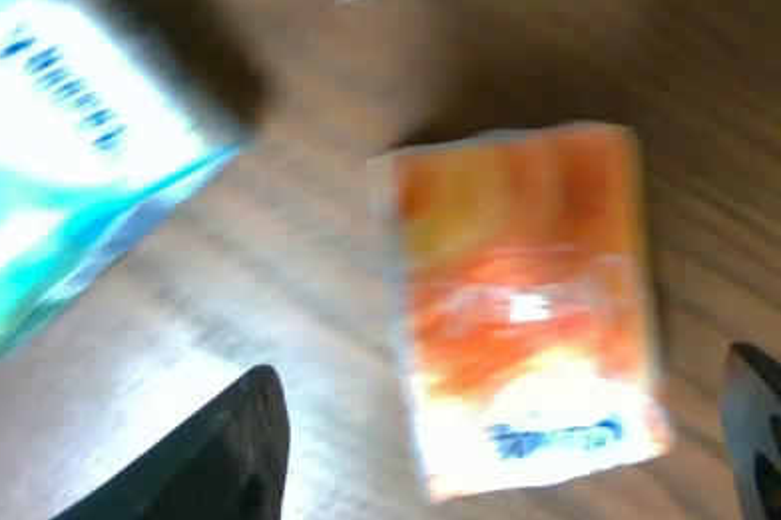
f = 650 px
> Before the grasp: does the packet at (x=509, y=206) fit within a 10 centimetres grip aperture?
Yes.
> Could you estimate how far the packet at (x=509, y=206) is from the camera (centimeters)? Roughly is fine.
13
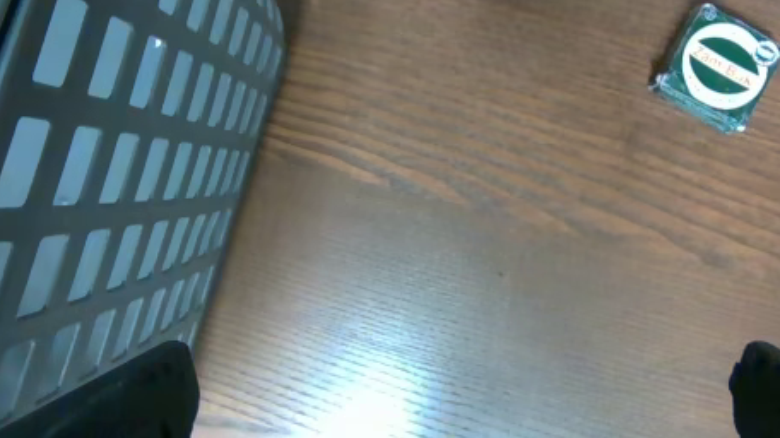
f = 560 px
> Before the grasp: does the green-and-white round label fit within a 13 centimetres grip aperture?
Yes.
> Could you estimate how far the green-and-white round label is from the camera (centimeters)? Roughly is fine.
36
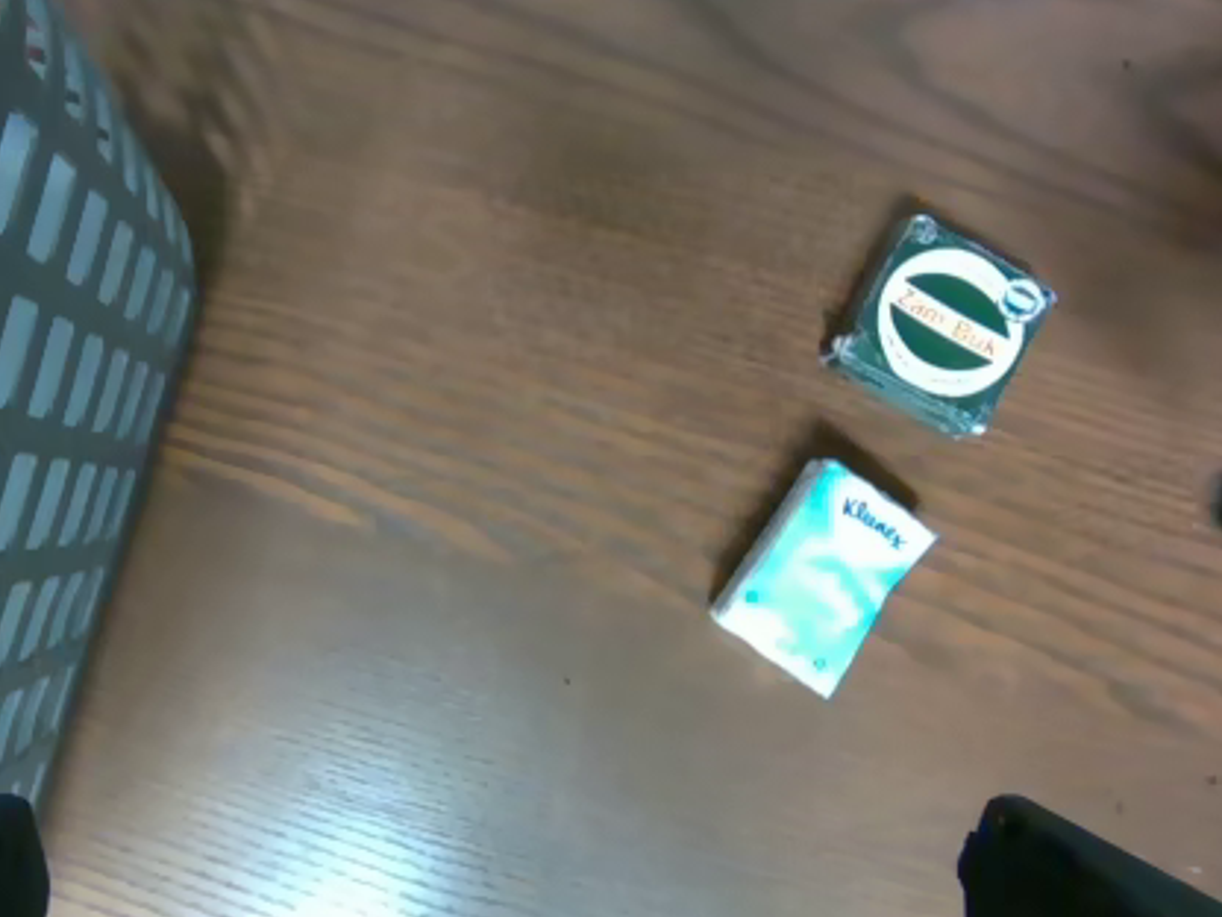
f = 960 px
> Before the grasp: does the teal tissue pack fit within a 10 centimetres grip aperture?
Yes.
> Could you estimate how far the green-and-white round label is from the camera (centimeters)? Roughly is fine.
36
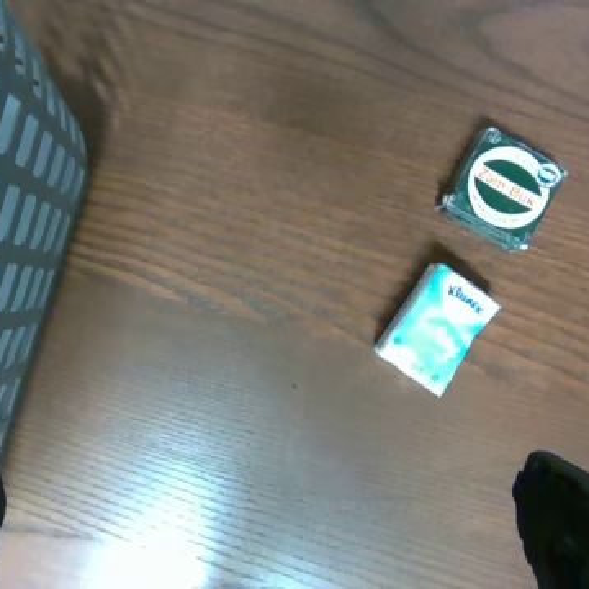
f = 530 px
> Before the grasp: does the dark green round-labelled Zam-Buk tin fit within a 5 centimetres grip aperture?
No.
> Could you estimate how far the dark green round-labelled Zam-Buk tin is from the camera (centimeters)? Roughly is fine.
36
